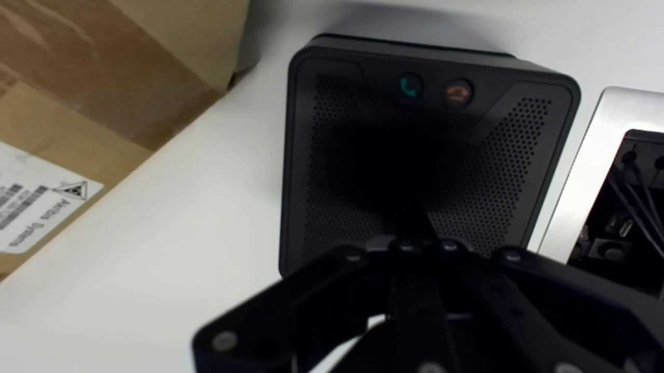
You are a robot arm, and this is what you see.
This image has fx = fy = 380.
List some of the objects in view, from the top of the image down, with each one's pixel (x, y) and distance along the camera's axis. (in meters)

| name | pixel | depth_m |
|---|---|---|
| brown cardboard box | [90, 89] | 0.154 |
| silver metal frame | [619, 111] | 0.227 |

